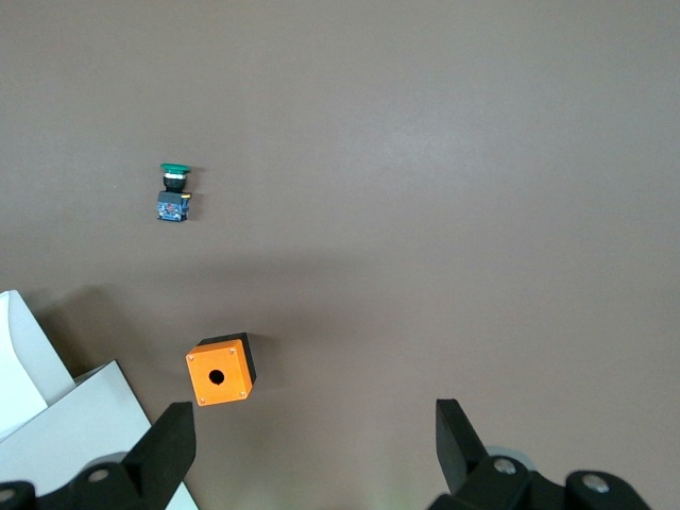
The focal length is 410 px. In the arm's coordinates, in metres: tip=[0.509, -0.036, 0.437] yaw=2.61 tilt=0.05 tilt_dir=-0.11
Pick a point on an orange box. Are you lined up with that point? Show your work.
Orange box: at (220, 366)
Spot straight below the gripper: (346, 256)
Gap right in the image ≈ -0.174 m
Gap up in the image ≈ -0.143 m
Image right, in the arm's axes = (cos(yaw), sin(yaw)) = (cos(2.61), sin(2.61)) = (-0.862, 0.507)
Image up, in the arm's axes = (-sin(yaw), cos(yaw)) = (-0.507, -0.862)
Move = gap right × image right + gap up × image up = -0.174 × (-0.862, 0.507) + (-0.143) × (-0.507, -0.862) = (0.222, 0.035) m
New position = tip + move = (0.509, -0.036) + (0.222, 0.035) = (0.731, -0.001) m
Length of the move = √(0.222² + 0.035²) = 0.225 m
Lined up (within 0.02 m)? 0.225 ≥ 0.02, so no
